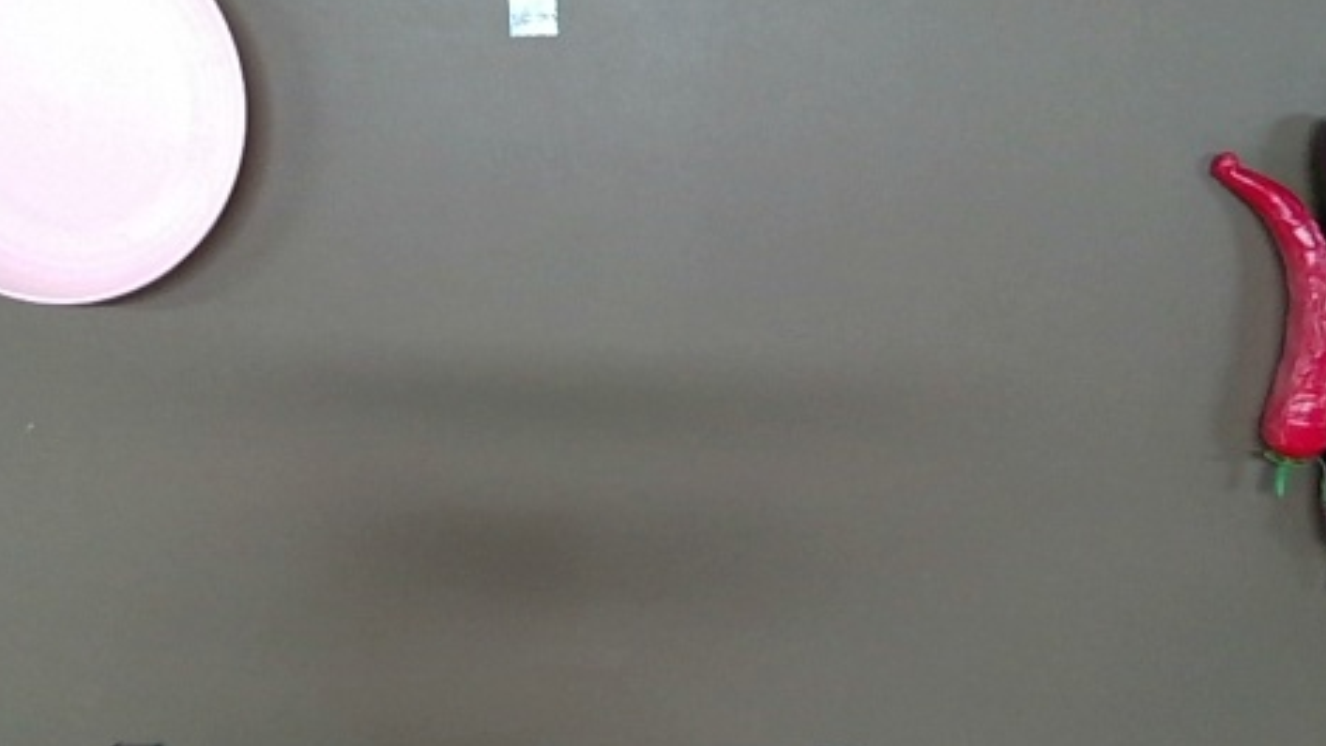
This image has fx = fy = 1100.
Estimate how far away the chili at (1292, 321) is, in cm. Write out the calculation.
True size: about 14.2 cm
Endpoints: (1266, 177), (1317, 456)
Apparent size = sqrt((1317 - 1266)^2 + (456 - 177)^2) = 284 px
Depth = focal length * true size / apparent size = 1100 * 14.2 / 284 = 55.0 cm
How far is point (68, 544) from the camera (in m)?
0.604
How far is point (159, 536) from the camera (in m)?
0.601
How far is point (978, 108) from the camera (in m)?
0.546
